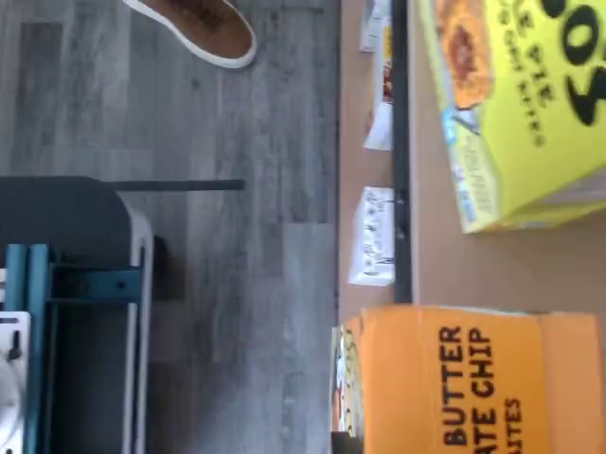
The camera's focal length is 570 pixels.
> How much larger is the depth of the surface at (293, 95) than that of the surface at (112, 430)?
418 mm.
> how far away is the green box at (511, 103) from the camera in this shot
227 mm.
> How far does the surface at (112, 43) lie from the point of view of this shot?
1097 mm.
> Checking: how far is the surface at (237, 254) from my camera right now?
1024 mm.
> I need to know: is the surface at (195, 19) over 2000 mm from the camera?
Nope.
